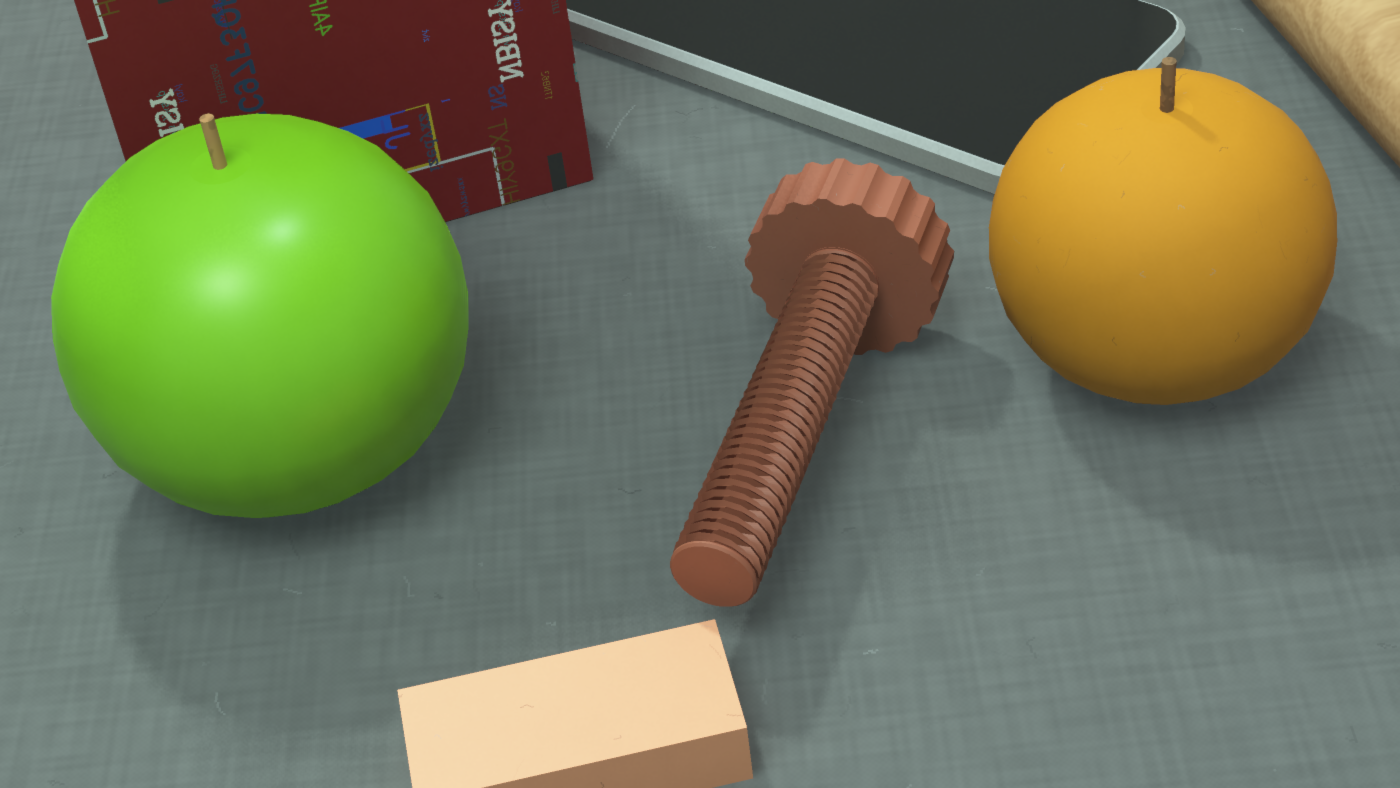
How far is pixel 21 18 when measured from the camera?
586mm

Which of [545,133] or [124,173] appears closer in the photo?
[124,173]

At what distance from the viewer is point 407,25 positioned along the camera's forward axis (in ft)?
1.56

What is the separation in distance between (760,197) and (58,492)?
157 millimetres

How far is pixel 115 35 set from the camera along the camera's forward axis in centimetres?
45.5

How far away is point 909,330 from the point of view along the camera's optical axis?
457 mm

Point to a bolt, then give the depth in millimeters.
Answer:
[833,298], 440 millimeters

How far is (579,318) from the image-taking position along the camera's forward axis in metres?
0.48

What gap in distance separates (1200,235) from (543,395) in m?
0.13

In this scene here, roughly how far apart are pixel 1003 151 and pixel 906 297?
2.37 inches

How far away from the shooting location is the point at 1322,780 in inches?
14.97

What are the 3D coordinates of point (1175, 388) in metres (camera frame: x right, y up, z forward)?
(0.085, 0.001, 0.424)

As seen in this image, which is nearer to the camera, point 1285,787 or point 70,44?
point 1285,787

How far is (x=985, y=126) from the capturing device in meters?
0.50

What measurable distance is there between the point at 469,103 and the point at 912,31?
105mm

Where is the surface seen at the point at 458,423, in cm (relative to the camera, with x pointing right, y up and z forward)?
(-4.7, -0.6, 46.2)

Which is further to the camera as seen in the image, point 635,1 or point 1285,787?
point 635,1

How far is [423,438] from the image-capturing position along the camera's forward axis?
435 mm
